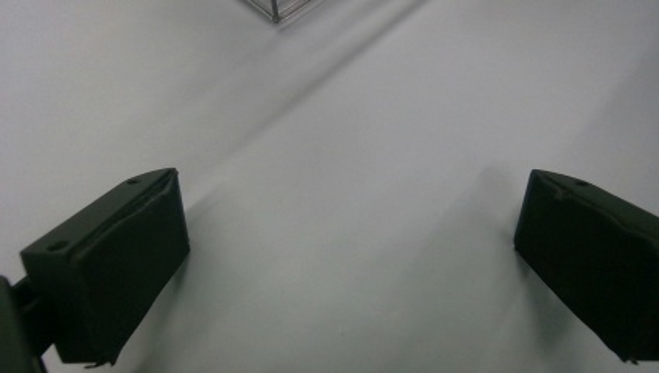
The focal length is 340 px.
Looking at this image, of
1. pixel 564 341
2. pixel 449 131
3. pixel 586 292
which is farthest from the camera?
pixel 449 131

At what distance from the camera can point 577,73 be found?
0.122 m

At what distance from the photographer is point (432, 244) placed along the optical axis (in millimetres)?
97

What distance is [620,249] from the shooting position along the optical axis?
60 mm

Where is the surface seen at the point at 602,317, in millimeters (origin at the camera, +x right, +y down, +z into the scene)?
(53, 25, 65)

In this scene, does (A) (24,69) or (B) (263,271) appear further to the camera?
(A) (24,69)

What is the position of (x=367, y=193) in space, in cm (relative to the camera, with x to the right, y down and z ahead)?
(1.2, 0.2, 10.3)

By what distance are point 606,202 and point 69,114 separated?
0.153 m

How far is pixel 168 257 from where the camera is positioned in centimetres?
7.7

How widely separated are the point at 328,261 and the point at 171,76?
0.280 ft

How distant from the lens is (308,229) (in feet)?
0.323

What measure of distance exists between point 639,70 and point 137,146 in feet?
0.586

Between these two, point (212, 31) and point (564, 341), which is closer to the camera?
point (564, 341)

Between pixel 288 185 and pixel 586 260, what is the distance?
75 millimetres

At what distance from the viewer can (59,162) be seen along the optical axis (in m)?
0.106

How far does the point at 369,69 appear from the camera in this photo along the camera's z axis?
12.1 cm

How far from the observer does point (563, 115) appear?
0.115 metres

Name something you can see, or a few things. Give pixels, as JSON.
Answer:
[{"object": "clear box", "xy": [274, 8]}]
